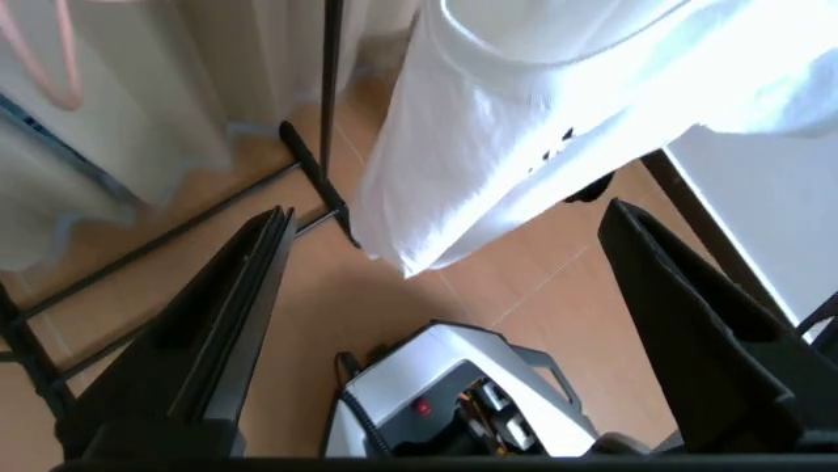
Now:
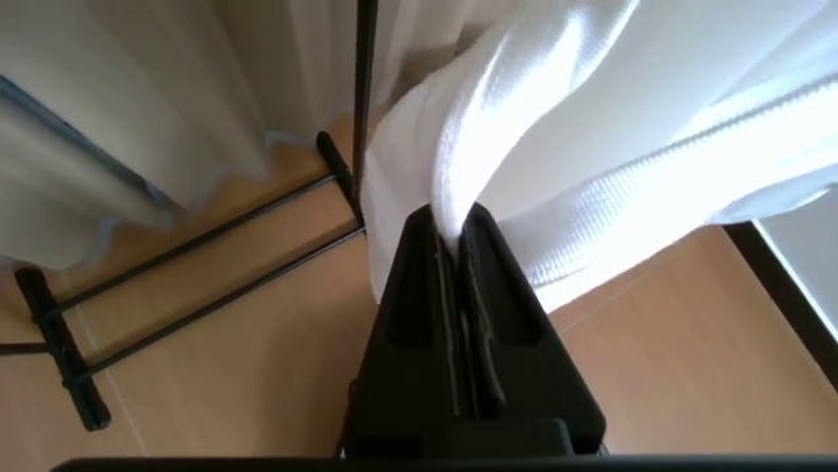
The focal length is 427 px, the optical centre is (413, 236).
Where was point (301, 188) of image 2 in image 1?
[268, 178]
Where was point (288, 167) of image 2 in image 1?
[253, 158]
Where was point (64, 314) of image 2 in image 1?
[29, 321]
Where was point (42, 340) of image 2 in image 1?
[8, 349]
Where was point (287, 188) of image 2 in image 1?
[253, 179]
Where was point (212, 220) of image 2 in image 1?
[179, 216]
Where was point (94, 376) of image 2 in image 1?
[69, 382]
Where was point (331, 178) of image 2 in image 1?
[297, 166]
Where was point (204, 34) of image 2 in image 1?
[169, 23]
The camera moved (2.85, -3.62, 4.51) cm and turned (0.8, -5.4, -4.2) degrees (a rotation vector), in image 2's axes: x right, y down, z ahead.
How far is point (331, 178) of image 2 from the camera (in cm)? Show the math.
Same point in image 1: (297, 166)
Lens distortion: small
With the camera's turn undone = (297, 166) rotated by (-0.8, 5.4, 4.2) degrees = (344, 167)
Disparity in x = 344 − 331 = 13 px
Pixels from centre = 344 − 413 = -69 px
Depth = (focal length × move right − pixels from centre × move ahead) / disparity = (427 × 2.85 − (-69) × 4.51) / 13 = (1216.95 − (-311.19)) / 13 = 1528.14 / 13 = 117.5 cm
